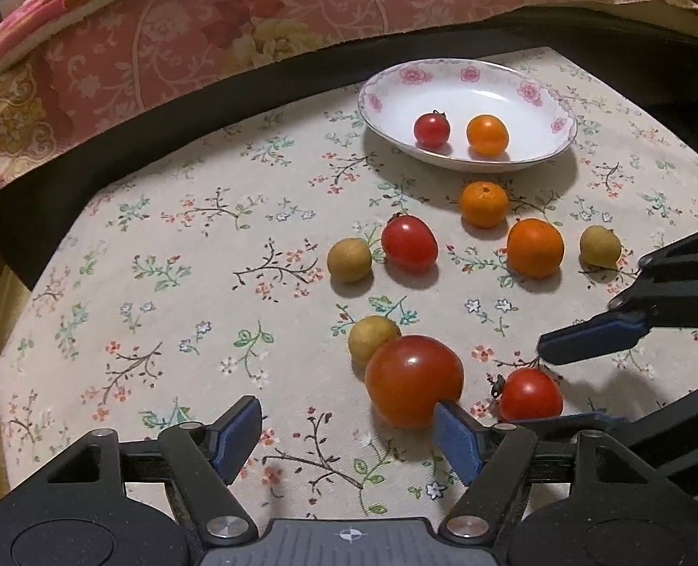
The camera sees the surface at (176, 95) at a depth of 13 inches.
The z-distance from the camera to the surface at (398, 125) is 13 inches.
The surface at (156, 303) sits 10 inches from the camera.
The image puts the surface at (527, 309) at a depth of 9 inches.
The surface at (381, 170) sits 12 inches from the camera.
